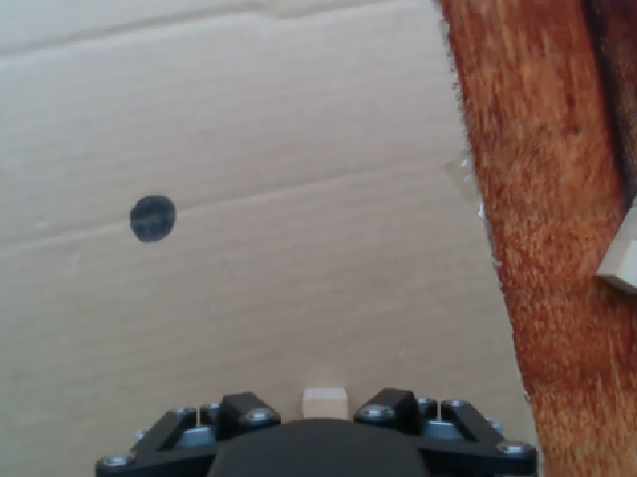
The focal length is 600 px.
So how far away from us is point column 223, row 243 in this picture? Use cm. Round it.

28cm

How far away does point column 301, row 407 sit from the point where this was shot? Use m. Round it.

0.29m

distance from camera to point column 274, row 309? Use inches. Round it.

11in

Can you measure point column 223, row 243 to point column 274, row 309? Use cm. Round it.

4cm

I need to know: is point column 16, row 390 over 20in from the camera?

No

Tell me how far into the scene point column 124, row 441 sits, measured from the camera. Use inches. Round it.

11in

